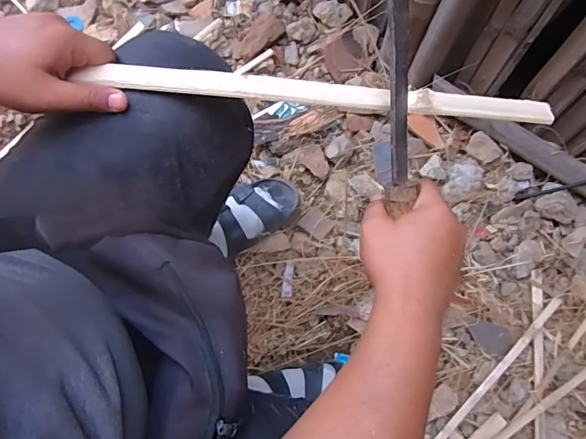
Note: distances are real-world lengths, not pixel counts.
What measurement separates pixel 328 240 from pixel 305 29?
17.25 inches

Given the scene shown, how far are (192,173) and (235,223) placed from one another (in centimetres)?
31.5

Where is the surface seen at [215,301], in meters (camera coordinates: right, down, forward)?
(-0.067, 0.071, 0.360)

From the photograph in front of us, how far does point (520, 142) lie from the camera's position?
71.9 cm

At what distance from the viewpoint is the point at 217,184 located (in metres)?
0.435

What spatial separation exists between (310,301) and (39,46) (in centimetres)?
51.3

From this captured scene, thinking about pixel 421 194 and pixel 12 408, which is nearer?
pixel 12 408

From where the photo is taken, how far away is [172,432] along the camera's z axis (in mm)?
321

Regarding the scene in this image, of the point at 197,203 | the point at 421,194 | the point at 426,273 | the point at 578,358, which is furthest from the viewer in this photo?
the point at 578,358

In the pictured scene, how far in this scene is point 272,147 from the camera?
2.595 ft

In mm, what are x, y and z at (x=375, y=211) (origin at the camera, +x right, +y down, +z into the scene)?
(73, -7, 365)

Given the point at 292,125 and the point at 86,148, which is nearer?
the point at 86,148

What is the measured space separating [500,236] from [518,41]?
32.7 cm

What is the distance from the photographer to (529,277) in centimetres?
71.8

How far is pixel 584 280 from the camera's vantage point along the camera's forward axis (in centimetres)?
72.8

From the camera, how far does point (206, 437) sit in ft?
1.072

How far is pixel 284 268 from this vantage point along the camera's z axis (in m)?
0.705

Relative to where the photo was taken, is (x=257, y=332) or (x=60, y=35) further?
(x=257, y=332)

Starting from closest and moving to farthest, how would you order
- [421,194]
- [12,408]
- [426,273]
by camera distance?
[12,408]
[426,273]
[421,194]

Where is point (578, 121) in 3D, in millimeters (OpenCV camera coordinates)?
(482, -165, 674)

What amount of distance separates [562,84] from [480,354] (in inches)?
18.38

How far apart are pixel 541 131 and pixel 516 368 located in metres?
0.419

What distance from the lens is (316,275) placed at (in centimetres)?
70.7
